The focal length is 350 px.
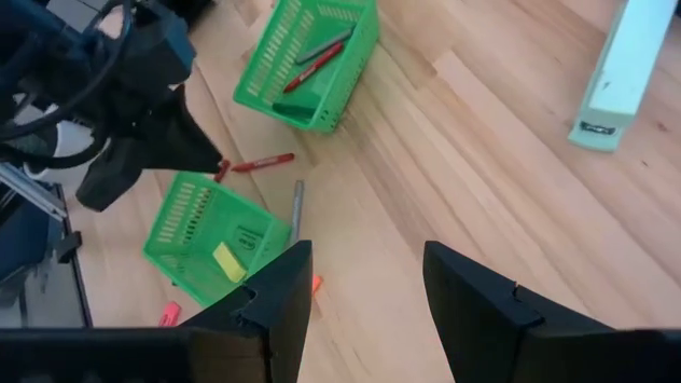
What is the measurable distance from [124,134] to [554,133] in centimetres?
34.7

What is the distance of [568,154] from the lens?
28.5 cm

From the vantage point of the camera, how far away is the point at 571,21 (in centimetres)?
30.3

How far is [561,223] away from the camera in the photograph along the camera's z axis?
27.8 cm

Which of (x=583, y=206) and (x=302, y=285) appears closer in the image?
(x=302, y=285)

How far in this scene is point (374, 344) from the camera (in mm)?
322

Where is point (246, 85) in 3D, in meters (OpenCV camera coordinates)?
(-0.103, -0.116, 0.382)

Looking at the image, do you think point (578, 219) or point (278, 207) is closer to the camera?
point (578, 219)

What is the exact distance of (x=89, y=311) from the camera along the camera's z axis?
1.645 ft

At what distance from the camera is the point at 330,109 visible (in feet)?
1.142

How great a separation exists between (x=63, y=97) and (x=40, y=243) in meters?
1.351

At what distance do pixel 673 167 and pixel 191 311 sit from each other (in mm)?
485

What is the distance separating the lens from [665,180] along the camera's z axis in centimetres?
25.6

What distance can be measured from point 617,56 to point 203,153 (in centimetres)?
33.8

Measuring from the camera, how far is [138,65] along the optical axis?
9.78 inches

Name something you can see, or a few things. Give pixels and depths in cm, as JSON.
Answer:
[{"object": "yellow eraser", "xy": [230, 260], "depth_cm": 39.9}]

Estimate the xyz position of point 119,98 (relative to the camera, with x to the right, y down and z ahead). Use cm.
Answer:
(-16.6, -7.0, 25.9)

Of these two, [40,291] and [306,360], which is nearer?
[306,360]
